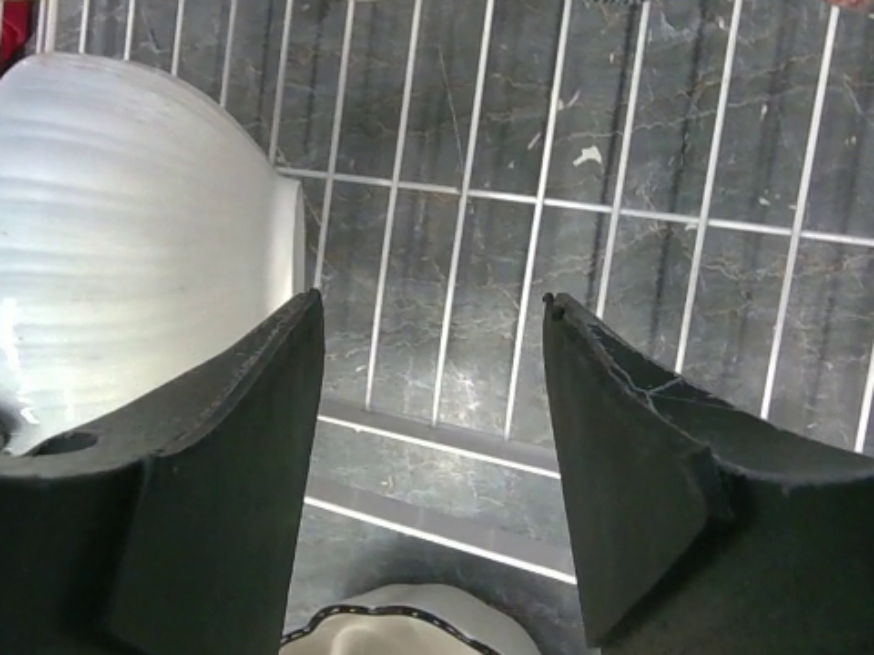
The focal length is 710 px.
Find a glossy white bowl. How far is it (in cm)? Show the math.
Position in the image: (401, 626)
Edges: (303, 627), (521, 627)
Size in pixels = 521 - 303 = 218 px
Actual size ≈ 8.6 cm
Distance from the camera = focal length · actual size / size in pixels = 710 · 8.6 / 218 = 28.0 cm
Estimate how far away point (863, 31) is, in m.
0.241
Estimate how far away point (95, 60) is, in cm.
16.8
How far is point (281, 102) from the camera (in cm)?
32.3
